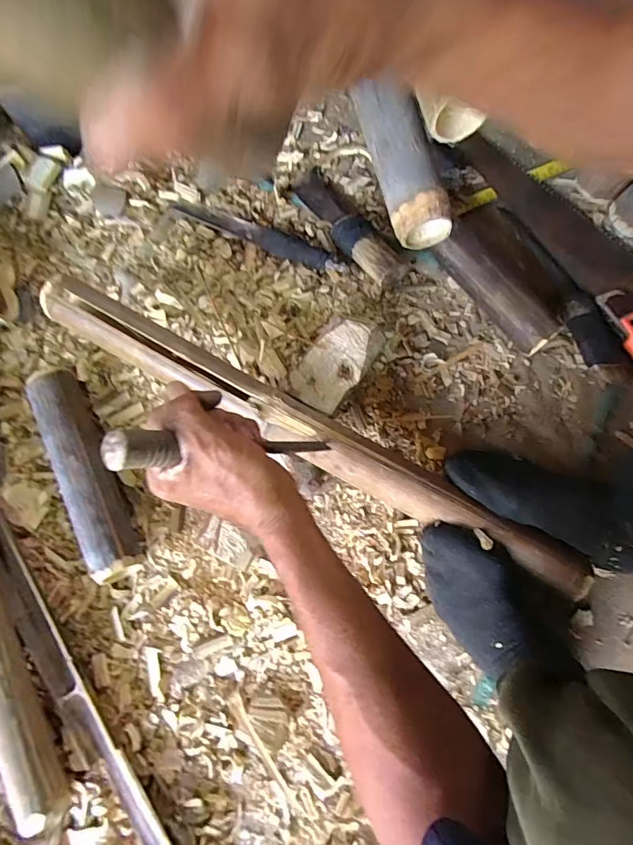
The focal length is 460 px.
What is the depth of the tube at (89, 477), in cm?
53.7
